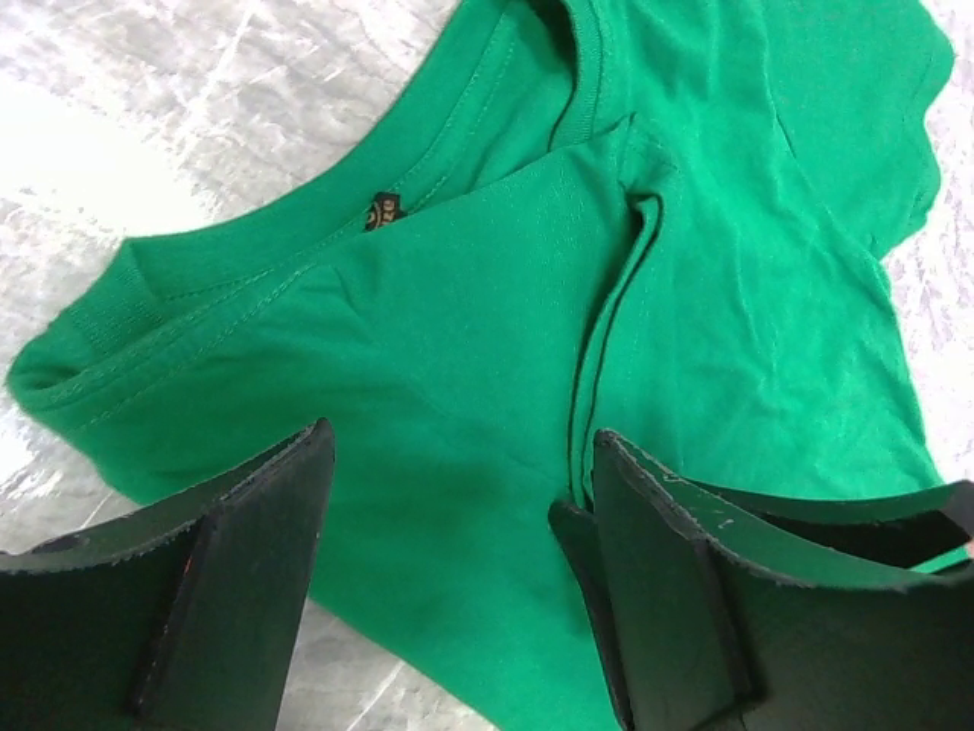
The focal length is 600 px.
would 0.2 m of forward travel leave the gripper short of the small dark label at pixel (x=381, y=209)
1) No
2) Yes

1)

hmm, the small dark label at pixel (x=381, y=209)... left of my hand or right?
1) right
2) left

2)

